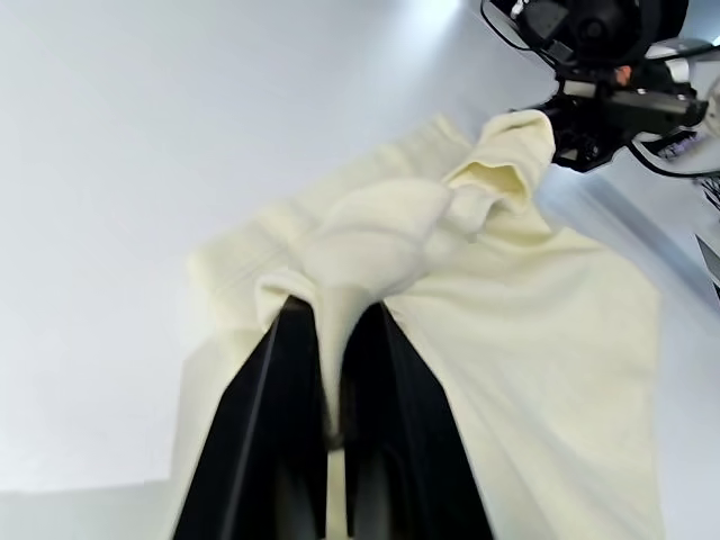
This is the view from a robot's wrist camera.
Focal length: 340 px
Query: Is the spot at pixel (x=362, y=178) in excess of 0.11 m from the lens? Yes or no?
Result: yes
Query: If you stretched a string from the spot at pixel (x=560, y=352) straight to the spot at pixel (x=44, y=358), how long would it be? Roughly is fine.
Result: about 0.24 m
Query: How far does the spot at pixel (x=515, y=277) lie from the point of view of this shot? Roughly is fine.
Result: about 0.21 m
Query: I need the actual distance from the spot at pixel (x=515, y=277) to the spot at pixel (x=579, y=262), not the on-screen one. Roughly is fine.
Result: about 0.08 m
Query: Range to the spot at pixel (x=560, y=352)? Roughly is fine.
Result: about 0.20 m
